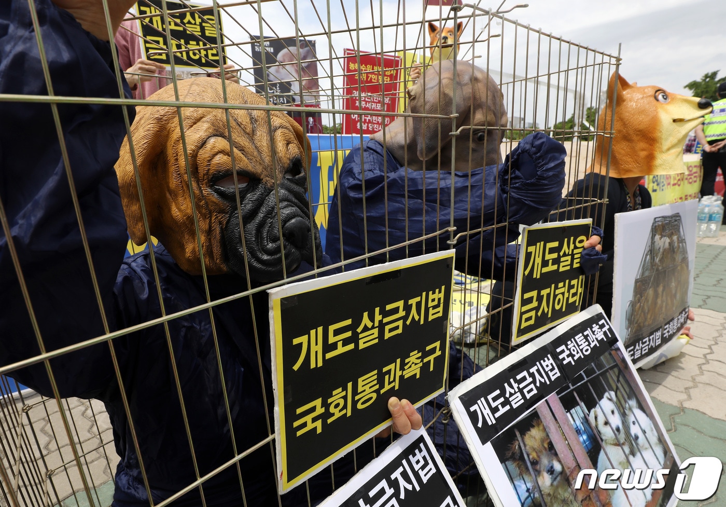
Which is farther from the spot the photo was taken from, the navy blue raincoat at (432, 208) or the wrinkled brown dog mask at (220, 183)? Return JSON.
Answer:
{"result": "navy blue raincoat"}
I'm curious how wide the wrinkled brown dog mask at (220, 183) is. Answer in mm. A rough figure will do. Return JSON.
Answer:
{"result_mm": 278}
Find the depth of the protest sign with yellow border at (354, 355). Answer in mm. A rough figure will do. Return JSON.
Answer:
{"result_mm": 746}
Distance of the white placard with dog photo at (653, 278) from the lens, in mm? A rough figure will do. Return JSON.
Answer:
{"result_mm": 1573}
